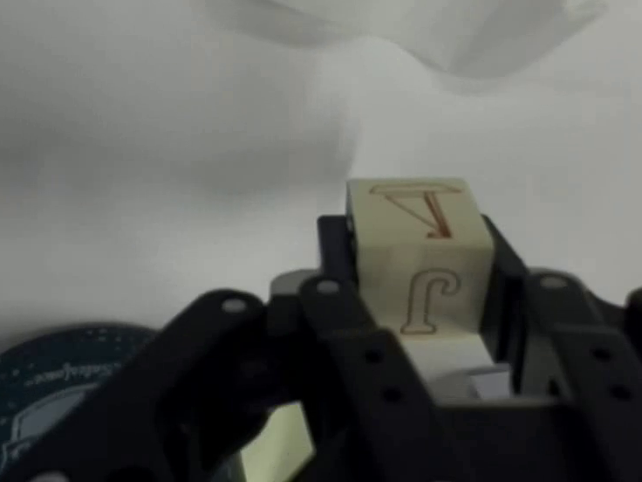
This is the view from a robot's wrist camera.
| the cube at (418, 227) real width | 3.1 centimetres |
| the cube at (418, 227) depth value | 14.4 centimetres |
| the speckled dark-teal mug depth (from camera) | 18.4 centimetres |
